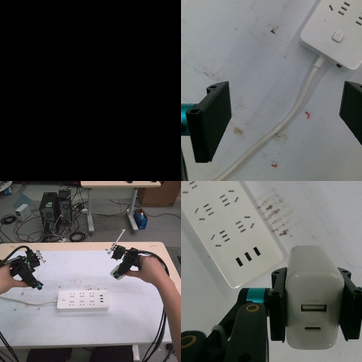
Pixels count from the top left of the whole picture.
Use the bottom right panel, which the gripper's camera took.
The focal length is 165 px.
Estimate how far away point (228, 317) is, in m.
0.075
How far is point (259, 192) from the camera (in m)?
0.255
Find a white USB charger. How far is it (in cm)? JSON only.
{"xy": [314, 301], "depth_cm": 8.7}
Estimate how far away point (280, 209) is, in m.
0.258
